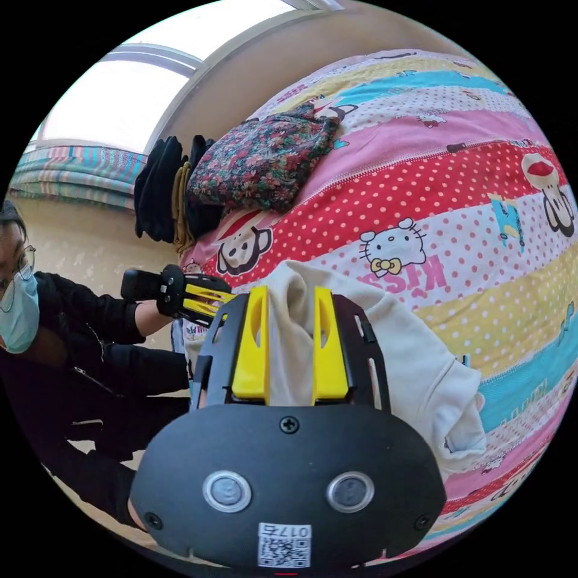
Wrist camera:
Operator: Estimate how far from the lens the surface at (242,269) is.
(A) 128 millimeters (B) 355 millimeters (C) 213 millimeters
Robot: (B)
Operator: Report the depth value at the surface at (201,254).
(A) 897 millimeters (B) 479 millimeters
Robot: (B)
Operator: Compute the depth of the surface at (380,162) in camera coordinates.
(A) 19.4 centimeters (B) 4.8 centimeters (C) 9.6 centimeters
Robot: (A)
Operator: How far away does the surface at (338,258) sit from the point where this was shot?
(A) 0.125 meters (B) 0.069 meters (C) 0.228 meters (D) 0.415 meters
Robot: (C)
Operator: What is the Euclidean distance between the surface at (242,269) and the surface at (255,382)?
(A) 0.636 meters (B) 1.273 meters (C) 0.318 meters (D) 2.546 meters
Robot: (C)
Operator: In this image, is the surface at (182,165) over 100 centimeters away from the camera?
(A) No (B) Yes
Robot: (A)
